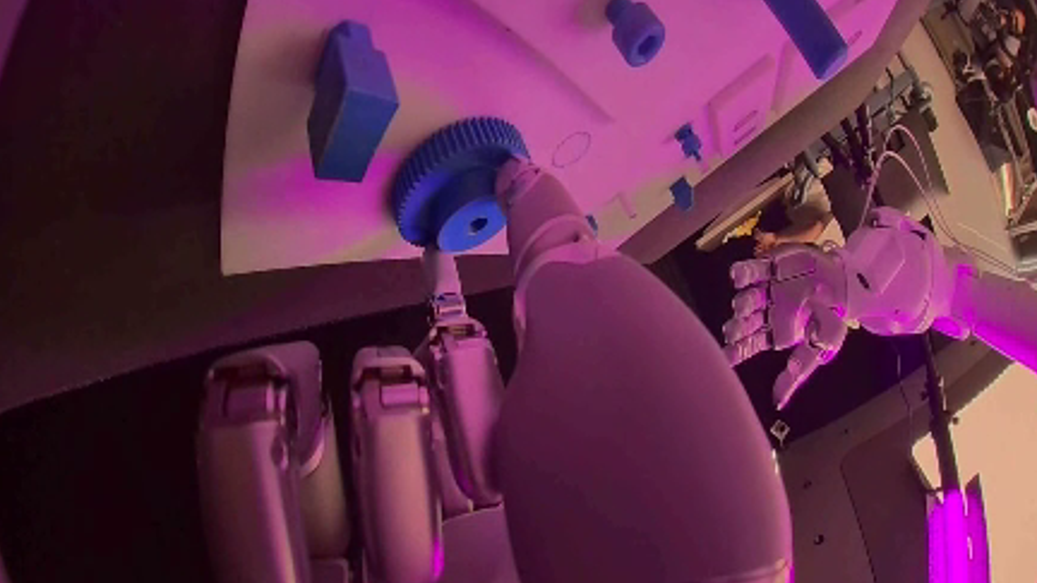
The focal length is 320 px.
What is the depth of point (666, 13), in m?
0.084
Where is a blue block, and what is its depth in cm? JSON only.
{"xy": [354, 99], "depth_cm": 5.0}
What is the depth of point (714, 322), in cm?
225.6
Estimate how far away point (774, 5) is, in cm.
7.7
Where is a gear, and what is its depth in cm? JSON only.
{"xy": [459, 183], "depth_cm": 11.2}
